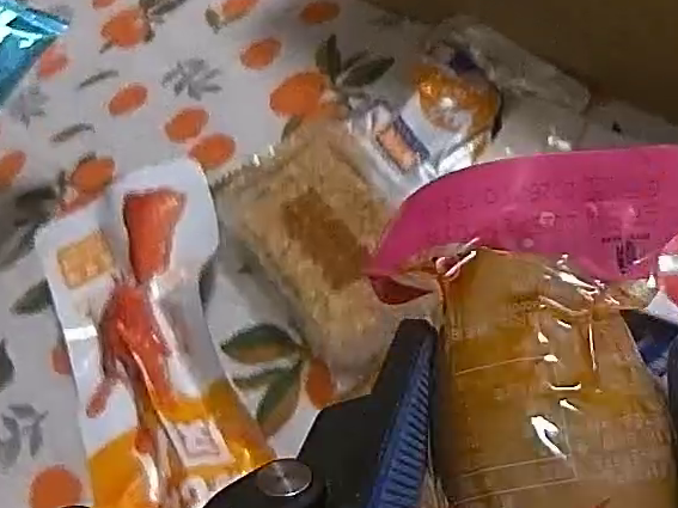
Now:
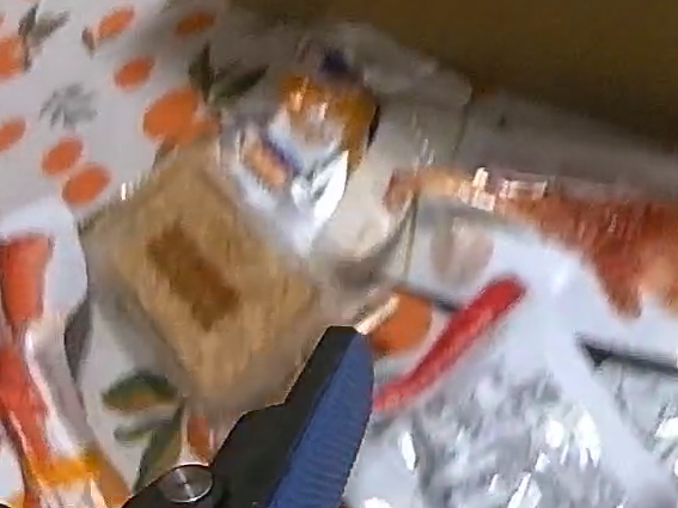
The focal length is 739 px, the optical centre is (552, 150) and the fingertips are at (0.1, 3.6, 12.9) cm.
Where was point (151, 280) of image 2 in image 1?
[283, 241]
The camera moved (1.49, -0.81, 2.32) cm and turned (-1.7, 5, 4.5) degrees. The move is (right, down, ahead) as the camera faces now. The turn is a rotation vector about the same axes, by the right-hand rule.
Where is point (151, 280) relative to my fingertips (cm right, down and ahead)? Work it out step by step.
Same point in image 1: (283, 241)
Lens distortion: too large to triangulate
Depth by eye: about 18.5 cm
Right of the camera: about -11.4 cm
Down from the camera: about 3.7 cm
From the fingertips = (right, down, depth) - fingertips = (-11.4, 3.7, 18.5) - (0.1, 3.6, 12.9) = (-11.5, 0.1, 5.6) cm
Between the fingers? no
